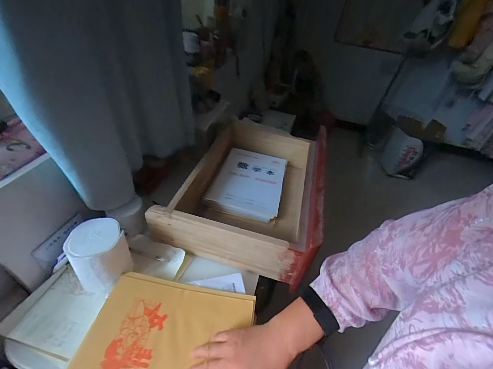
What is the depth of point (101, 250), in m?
0.421
